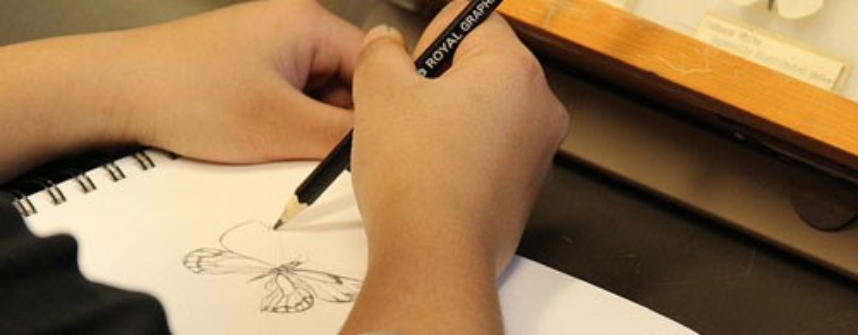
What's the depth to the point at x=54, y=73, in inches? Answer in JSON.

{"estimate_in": 29.6}

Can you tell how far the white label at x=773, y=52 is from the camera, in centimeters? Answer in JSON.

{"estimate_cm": 73.8}

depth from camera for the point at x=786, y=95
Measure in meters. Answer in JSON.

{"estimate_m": 0.708}

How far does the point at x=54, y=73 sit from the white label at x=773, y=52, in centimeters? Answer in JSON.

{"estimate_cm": 35.7}

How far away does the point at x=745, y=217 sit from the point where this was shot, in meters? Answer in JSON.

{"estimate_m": 0.806}

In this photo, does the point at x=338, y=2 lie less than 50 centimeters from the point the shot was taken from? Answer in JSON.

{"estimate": false}

